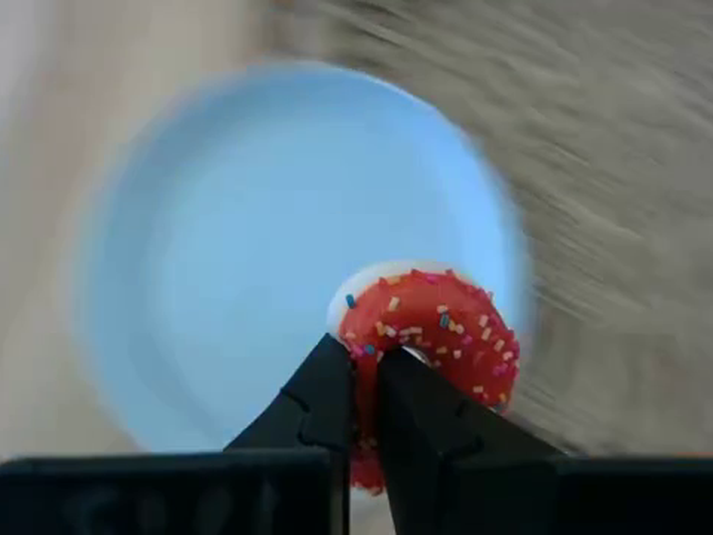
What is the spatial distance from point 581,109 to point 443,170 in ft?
0.28

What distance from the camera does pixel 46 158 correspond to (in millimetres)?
221

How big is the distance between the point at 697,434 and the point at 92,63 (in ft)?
1.09

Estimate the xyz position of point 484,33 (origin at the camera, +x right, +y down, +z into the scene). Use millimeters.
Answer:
(65, -120, 251)

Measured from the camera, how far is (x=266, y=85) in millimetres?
218

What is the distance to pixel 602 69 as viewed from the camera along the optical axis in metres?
0.25

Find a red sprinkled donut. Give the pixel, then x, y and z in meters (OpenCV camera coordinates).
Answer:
[434,345], at (0.015, 0.015, 0.096)

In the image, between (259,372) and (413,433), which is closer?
(413,433)

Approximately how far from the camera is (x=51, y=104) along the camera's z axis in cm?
22.6

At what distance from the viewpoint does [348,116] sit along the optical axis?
22.5 cm

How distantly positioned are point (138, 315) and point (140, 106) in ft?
0.34

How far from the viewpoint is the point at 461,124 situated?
24.0 centimetres

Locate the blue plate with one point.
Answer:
(230, 254)

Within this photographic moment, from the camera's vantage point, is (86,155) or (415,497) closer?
(415,497)

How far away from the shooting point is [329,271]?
0.22m

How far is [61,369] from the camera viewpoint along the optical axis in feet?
0.66

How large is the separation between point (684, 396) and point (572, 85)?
15.6 centimetres

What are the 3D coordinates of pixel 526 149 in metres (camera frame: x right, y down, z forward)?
(0.082, -0.057, 0.240)

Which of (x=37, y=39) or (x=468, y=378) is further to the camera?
(x=37, y=39)
